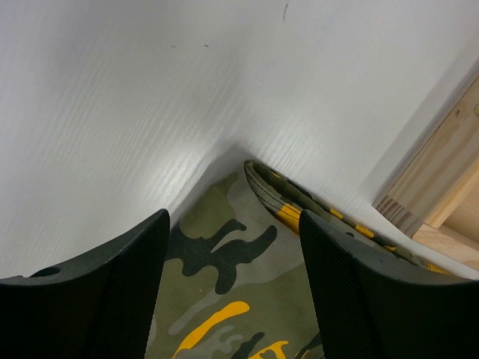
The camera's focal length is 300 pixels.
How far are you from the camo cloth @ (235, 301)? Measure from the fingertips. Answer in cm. I estimate 14.8 centimetres.
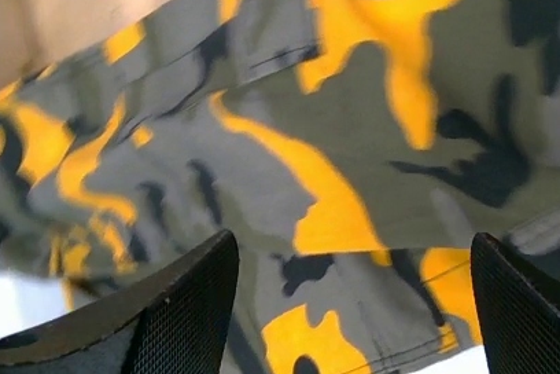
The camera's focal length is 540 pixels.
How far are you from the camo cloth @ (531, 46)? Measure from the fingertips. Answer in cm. I estimate 14.1 centimetres.
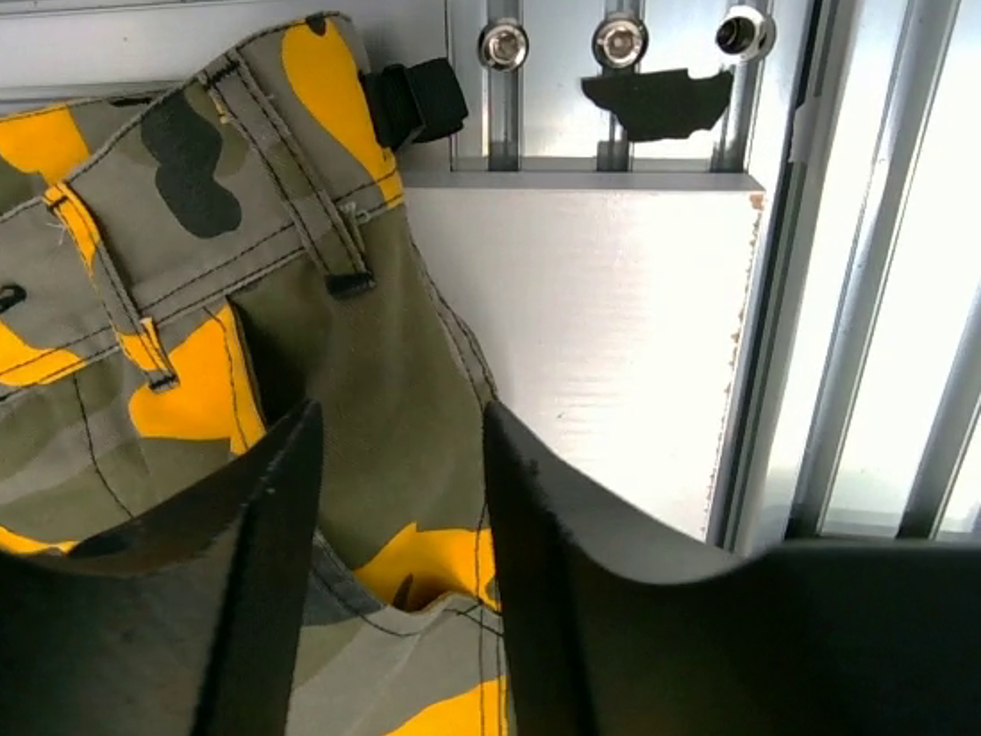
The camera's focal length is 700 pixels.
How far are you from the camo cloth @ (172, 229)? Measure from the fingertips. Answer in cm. I estimate 7.7 centimetres.
